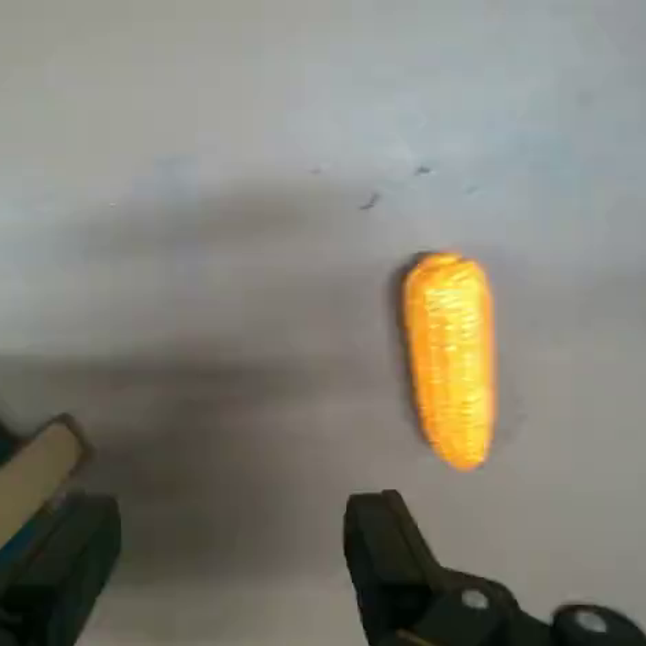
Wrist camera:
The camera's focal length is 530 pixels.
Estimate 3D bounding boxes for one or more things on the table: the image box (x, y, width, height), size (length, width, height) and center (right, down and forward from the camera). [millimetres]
yellow corn cob: [403, 253, 92, 217]; [129, 45, 43]; [73, 23, 323] mm

